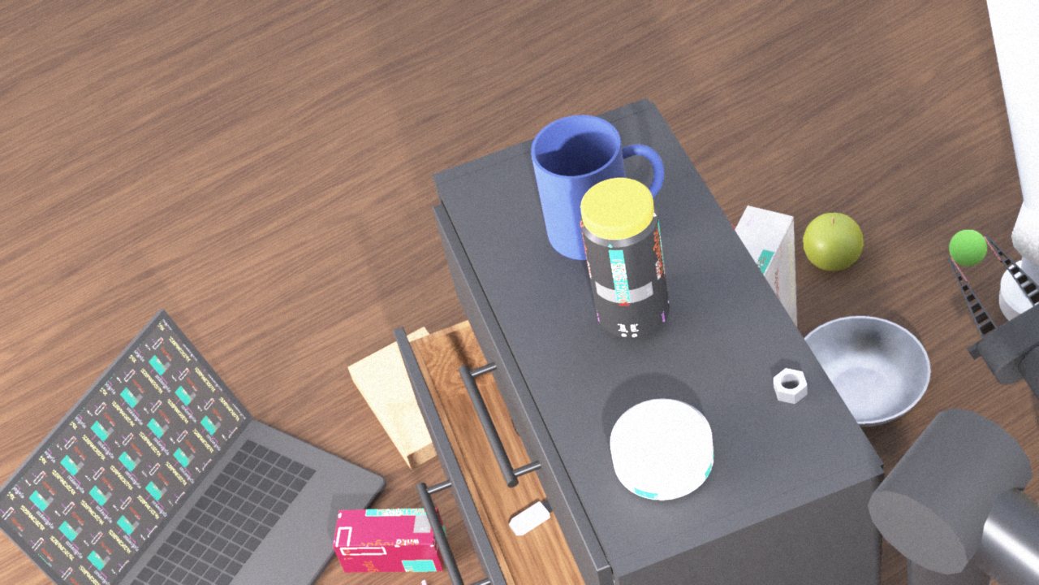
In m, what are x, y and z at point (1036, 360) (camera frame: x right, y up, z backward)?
(0.566, -0.074, -1.749)

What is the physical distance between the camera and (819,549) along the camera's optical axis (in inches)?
54.06

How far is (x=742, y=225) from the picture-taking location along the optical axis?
189.9 centimetres

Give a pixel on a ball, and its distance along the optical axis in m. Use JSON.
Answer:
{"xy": [967, 248], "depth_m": 1.854}

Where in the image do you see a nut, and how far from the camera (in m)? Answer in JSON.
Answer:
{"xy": [790, 379], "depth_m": 1.390}

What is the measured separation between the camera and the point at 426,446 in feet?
6.504

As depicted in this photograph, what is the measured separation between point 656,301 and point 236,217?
1069mm

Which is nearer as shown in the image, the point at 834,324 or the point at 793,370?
the point at 793,370

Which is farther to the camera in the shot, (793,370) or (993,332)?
(993,332)

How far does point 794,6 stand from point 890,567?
99.2cm

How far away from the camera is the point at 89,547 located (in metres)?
1.908

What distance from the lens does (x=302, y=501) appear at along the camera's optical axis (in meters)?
1.976

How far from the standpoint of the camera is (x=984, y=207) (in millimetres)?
2134

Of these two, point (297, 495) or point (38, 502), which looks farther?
point (297, 495)

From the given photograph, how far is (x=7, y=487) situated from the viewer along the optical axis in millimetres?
1831

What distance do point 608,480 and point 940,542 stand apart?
1.226ft

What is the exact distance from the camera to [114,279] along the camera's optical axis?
2.294 metres

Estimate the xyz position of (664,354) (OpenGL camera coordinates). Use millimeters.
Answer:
(130, -56, -1436)

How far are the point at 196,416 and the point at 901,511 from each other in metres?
1.165
